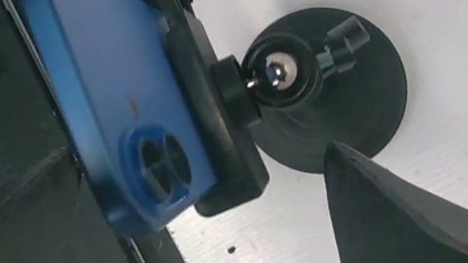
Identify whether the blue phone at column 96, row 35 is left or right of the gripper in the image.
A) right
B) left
B
